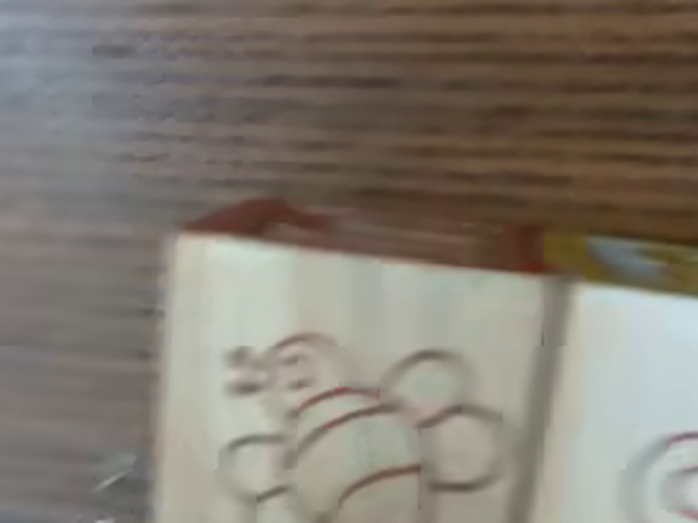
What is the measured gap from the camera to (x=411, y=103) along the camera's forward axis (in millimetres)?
91

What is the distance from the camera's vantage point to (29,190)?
9.8 cm

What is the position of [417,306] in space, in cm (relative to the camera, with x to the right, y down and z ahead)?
(0.5, 0.3, 6.3)

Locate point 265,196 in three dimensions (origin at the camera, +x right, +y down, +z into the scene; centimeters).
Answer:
(-1.0, -0.7, 9.4)

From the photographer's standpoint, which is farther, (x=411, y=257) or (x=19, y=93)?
(x=19, y=93)

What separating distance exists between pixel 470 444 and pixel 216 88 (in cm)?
5.0

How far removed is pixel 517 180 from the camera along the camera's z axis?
91 mm

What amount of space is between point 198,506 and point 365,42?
0.167 ft

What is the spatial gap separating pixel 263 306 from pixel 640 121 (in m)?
0.047

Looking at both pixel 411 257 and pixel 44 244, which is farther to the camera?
pixel 44 244

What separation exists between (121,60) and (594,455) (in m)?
0.065

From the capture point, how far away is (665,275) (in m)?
0.069

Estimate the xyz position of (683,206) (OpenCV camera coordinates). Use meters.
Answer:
(0.034, -0.006, 0.089)

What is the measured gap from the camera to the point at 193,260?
0.215ft

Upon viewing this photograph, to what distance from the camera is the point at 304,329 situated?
0.211ft

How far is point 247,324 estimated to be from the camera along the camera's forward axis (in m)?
0.065

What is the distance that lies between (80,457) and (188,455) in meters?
0.042

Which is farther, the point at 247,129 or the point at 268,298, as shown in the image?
the point at 247,129

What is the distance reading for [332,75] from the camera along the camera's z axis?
0.091 meters

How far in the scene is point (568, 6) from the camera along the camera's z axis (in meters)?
0.087

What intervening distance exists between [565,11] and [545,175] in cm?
1.7
